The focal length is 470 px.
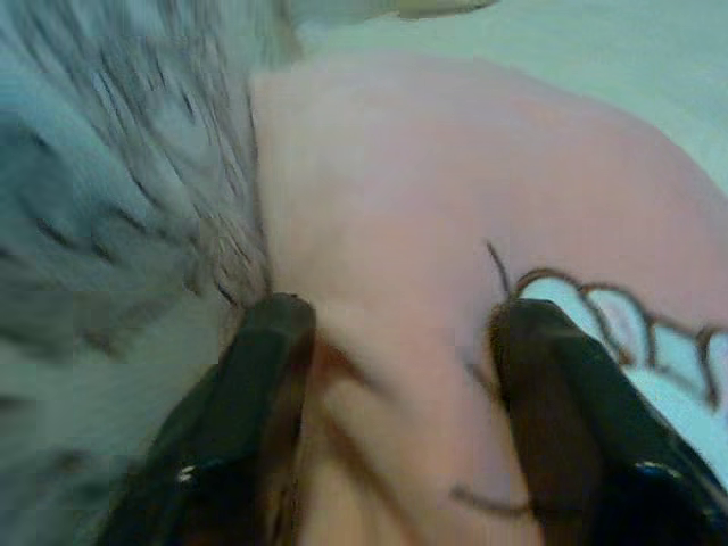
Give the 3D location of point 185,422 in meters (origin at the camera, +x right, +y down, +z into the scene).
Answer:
(-0.027, 0.022, 0.069)

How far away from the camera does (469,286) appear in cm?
10.9

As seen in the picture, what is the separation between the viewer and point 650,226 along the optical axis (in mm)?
143

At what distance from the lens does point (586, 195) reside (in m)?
0.15

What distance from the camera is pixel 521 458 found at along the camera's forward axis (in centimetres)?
8.2

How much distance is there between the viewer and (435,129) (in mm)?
156

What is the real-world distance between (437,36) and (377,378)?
2.779 feet

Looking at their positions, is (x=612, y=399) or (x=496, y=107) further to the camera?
(x=496, y=107)

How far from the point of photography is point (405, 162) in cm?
14.1

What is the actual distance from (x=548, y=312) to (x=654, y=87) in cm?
55.3

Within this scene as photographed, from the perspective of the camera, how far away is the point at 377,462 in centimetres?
8.0

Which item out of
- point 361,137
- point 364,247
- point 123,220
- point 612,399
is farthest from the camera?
point 361,137

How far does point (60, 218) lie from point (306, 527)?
0.228 feet

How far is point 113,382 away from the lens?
0.264ft

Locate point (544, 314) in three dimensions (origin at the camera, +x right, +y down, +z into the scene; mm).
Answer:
(34, 8, 91)

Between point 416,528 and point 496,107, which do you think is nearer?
point 416,528

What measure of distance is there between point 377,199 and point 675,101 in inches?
19.81

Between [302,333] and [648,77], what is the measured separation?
0.61 meters

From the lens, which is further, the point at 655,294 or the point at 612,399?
the point at 655,294

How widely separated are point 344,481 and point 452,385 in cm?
2.8

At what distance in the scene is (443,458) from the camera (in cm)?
7.4

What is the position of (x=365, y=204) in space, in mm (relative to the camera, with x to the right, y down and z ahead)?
(0, -19, 128)

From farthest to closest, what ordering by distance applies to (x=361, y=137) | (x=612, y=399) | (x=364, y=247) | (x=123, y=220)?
(x=361, y=137) > (x=364, y=247) > (x=123, y=220) > (x=612, y=399)
